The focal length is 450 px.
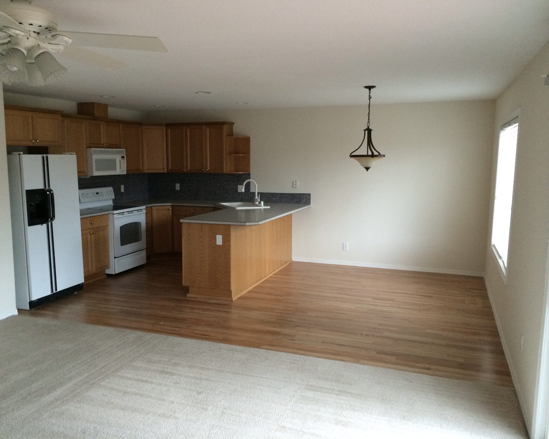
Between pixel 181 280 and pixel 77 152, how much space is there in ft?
6.86

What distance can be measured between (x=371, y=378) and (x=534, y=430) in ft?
3.40

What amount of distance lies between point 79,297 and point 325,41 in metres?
3.89

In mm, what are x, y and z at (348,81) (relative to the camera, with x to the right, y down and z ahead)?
(699, -1305, 4254)

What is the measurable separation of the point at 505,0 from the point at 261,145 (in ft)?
16.4

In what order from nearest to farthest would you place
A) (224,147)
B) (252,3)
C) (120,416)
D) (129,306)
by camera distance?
(252,3) → (120,416) → (129,306) → (224,147)

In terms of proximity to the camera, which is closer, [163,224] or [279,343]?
[279,343]

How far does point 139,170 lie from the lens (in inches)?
272

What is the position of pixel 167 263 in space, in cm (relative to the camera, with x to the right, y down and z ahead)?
(-159, 65, 668)

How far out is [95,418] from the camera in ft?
8.80

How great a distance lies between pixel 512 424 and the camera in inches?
103

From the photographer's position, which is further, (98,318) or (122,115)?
(122,115)

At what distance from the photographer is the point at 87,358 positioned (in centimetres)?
346

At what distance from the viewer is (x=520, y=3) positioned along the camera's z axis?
2.06 meters

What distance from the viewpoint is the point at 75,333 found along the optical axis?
13.0 feet

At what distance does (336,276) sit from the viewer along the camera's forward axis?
5.94 meters

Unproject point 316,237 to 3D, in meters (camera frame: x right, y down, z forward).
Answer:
(0.63, 0.27, 6.70)

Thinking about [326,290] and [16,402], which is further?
[326,290]

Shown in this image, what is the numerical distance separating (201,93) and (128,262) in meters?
2.54

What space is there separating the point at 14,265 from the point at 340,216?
4.13 m

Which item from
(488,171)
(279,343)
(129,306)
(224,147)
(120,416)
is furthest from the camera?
(224,147)

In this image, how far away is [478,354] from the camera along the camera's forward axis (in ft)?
11.7

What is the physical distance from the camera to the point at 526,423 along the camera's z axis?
8.54 feet
